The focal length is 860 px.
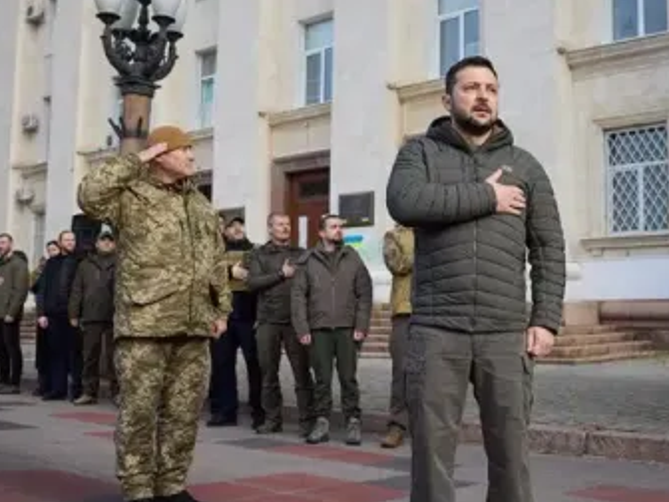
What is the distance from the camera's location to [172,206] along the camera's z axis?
4928 mm

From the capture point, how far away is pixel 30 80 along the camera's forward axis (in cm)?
2900

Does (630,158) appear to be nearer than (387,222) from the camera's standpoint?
Yes

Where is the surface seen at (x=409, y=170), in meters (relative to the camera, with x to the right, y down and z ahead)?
(0.30, -0.32, 3.39)

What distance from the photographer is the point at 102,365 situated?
11509 mm

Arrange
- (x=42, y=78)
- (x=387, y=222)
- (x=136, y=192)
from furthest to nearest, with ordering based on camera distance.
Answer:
(x=42, y=78) → (x=387, y=222) → (x=136, y=192)

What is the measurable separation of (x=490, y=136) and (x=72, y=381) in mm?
9108

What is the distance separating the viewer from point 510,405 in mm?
3200

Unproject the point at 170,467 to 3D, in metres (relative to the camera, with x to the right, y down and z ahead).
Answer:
(-0.88, 1.17, 4.80)

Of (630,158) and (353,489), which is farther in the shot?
(630,158)

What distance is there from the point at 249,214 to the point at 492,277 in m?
18.0

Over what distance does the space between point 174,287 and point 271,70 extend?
1710cm

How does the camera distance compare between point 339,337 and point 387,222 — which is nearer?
point 339,337

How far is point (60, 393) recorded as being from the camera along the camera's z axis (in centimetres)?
1136

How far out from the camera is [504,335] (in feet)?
10.7

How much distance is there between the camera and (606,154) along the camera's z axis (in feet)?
51.4

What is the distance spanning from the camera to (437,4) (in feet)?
60.7

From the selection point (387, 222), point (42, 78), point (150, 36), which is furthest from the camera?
point (42, 78)

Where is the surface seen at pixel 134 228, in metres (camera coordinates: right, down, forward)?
(-1.07, -0.12, 4.85)

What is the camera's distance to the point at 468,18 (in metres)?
17.9

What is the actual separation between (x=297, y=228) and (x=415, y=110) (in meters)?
4.27

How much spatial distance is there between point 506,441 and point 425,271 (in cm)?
73

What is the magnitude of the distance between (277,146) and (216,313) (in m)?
16.3
